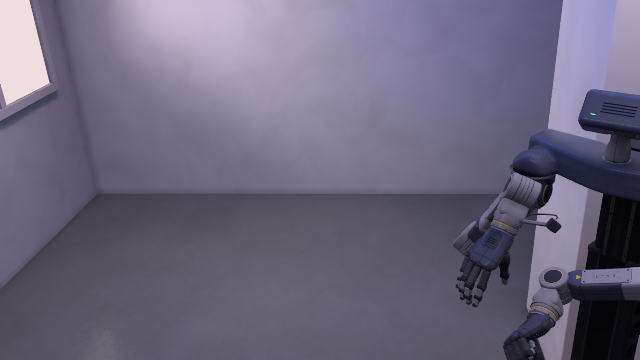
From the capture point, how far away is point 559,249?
2.590m

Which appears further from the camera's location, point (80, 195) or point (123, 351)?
point (80, 195)

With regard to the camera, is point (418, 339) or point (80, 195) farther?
point (80, 195)

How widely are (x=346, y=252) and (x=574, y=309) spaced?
1.622 meters

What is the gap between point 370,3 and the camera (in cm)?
398.3

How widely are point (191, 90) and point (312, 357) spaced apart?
232.2cm

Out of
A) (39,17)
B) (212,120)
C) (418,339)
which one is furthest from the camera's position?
(212,120)

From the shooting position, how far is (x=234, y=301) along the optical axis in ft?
11.078

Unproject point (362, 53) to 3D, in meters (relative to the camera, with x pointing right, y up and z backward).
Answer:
(0.300, 0.894, -4.130)

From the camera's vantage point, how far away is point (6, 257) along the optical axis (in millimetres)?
3666

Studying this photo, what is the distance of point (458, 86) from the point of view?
4.158 m

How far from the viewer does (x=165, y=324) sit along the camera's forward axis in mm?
3214

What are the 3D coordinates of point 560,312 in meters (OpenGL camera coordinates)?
(0.531, -0.292, -1.290)

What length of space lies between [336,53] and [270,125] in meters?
0.745

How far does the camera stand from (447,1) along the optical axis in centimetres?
392.7

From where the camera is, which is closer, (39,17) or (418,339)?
(418,339)

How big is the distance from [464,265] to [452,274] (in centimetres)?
228.8

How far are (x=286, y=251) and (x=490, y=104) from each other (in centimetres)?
179.5

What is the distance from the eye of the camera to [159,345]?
305.6 centimetres

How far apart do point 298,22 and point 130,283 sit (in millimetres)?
2072

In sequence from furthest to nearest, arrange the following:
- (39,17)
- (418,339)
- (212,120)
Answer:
(212,120)
(39,17)
(418,339)

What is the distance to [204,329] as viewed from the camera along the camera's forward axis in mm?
3158

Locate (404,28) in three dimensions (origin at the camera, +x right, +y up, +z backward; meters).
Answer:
(0.583, 1.045, -4.029)
